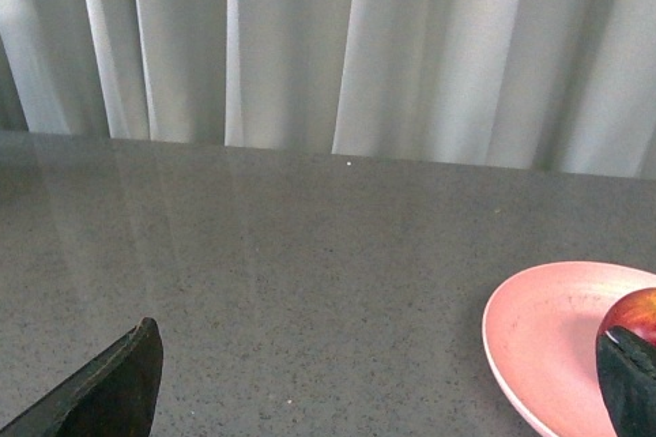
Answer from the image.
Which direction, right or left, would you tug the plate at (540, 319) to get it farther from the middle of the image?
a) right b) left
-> a)
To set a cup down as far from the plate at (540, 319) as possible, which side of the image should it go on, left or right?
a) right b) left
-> b)
